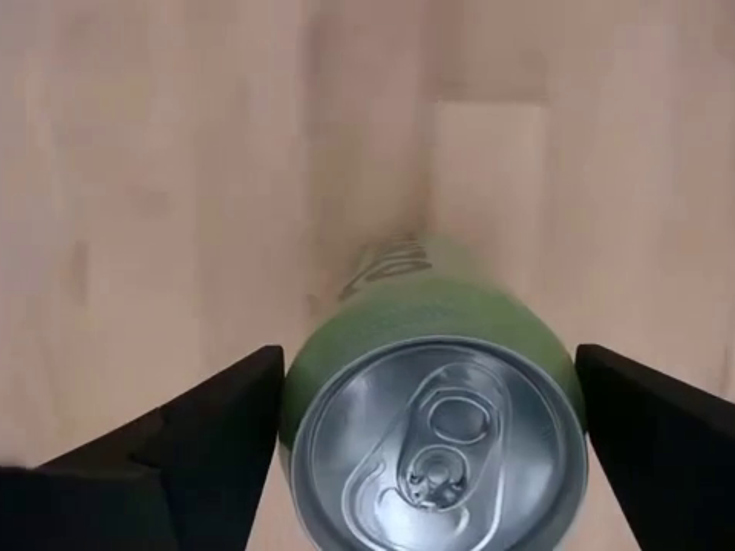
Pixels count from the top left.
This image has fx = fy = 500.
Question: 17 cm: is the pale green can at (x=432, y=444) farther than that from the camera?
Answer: no

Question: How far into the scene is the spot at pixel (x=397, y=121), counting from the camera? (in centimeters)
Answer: 18.8 cm

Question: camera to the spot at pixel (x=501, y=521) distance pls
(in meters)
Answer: 0.086 m

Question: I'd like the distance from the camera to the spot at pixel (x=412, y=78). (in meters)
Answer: 0.185 m

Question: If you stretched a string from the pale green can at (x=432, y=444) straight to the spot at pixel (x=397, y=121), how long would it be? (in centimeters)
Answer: 13.5 cm

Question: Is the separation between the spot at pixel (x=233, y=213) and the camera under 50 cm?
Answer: yes

